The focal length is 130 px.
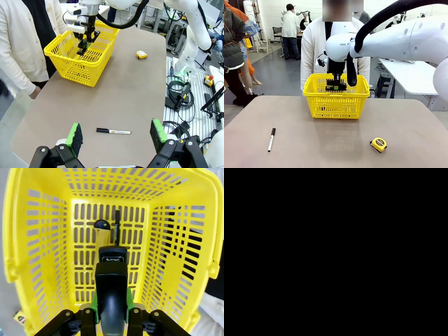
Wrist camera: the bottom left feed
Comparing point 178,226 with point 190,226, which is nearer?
point 190,226

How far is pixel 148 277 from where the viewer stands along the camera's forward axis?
1.005 ft

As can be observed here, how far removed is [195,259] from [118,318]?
143 mm

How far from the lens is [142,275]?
33.2 cm

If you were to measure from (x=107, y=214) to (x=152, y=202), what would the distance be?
10.7 cm

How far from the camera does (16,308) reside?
31.9 centimetres

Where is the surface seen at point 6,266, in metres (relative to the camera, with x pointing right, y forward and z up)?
(-0.106, 0.100, -0.014)

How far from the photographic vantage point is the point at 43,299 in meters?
0.169

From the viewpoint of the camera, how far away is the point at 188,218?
0.600ft

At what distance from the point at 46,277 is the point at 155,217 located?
24.8cm

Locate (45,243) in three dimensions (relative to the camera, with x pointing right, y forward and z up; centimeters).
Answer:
(-9.8, 17.7, 1.3)

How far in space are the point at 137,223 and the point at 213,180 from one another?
0.201 metres

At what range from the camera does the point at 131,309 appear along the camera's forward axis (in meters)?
0.100

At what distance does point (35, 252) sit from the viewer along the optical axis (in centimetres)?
14.8

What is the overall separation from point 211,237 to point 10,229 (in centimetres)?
23.8

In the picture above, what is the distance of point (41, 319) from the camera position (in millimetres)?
156

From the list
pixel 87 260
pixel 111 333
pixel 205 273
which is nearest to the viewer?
pixel 111 333

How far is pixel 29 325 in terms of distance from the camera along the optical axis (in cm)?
12.6

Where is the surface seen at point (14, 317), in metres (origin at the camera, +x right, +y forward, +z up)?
(-0.317, 0.302, -0.210)

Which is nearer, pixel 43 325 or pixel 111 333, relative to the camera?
pixel 111 333

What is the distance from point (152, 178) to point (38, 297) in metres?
0.229

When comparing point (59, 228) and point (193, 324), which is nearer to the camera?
point (193, 324)

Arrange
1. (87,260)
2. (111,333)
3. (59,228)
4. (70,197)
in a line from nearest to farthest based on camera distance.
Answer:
1. (111,333)
2. (59,228)
3. (70,197)
4. (87,260)
